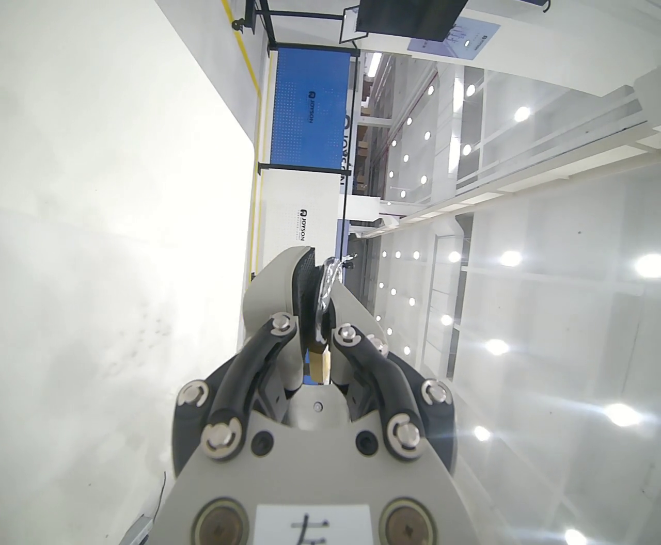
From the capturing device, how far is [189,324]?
385 millimetres

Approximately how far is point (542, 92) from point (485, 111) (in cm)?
114.7

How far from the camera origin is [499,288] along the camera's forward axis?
5.40 m

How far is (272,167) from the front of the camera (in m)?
3.22

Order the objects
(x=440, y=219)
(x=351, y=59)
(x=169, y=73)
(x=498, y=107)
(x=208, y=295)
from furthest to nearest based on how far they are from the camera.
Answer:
1. (x=440, y=219)
2. (x=498, y=107)
3. (x=351, y=59)
4. (x=208, y=295)
5. (x=169, y=73)

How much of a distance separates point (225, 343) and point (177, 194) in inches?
15.23

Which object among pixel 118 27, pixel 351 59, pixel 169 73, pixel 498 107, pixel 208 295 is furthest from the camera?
pixel 498 107

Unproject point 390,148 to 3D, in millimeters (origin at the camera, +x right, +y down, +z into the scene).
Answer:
(2263, -4111, 8050)

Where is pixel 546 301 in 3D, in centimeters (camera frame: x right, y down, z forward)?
(436.6, 56.3, 458.2)

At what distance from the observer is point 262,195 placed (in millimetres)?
3318

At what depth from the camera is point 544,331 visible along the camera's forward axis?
4.58 meters

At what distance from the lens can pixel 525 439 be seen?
4731 mm

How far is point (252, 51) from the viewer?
243.8cm

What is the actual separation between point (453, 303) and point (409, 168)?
4.13 m

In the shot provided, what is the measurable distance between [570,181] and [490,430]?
17.975 ft

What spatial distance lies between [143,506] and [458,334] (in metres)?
7.24

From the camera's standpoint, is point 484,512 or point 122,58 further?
point 484,512

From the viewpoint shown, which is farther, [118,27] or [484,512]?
[484,512]

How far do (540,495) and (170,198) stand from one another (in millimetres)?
7640

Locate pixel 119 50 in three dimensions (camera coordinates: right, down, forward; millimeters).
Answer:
(-172, -189, 188)

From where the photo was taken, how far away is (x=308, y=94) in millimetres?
3144

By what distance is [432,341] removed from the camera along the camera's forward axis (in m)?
7.05
